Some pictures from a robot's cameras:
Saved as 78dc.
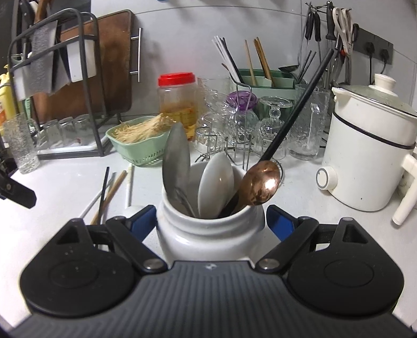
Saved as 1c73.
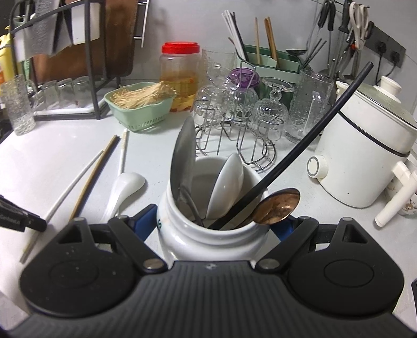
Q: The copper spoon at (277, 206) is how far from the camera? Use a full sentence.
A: The camera is separated from the copper spoon at (277, 206) by 0.104 meters.
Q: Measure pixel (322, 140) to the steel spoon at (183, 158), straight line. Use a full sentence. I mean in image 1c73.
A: Pixel (322, 140) and the steel spoon at (183, 158) sit about 0.305 meters from each other.
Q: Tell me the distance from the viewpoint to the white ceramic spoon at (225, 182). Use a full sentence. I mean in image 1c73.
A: From the lens, the white ceramic spoon at (225, 182) is about 0.115 meters away.
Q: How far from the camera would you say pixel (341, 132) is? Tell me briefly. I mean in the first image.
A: Looking through the camera, pixel (341, 132) is about 0.252 meters away.
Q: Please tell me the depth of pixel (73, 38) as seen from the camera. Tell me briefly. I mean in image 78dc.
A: The image puts pixel (73, 38) at a depth of 0.266 meters.
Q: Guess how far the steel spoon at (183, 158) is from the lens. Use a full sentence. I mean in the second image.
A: Measured from the camera, the steel spoon at (183, 158) is 0.112 meters away.
